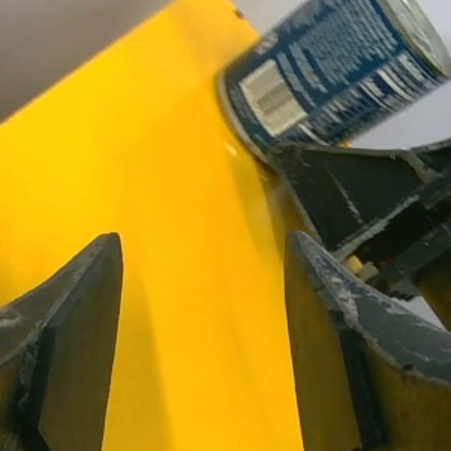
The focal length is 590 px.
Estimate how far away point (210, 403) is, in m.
0.223
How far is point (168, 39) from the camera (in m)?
0.345
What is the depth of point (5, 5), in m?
0.447
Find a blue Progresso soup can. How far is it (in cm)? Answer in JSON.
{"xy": [358, 51], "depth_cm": 29.8}
